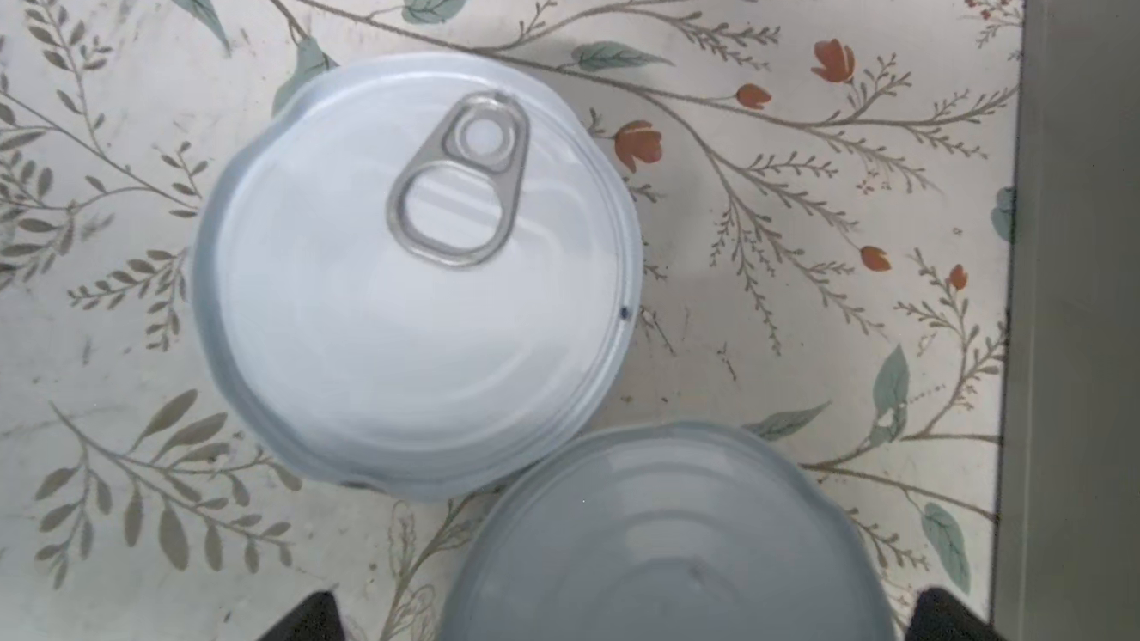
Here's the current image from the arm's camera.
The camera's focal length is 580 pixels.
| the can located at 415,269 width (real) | 73 mm |
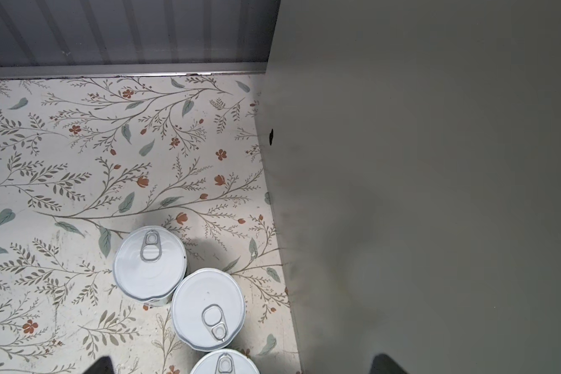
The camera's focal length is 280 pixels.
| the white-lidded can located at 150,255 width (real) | 72 mm |
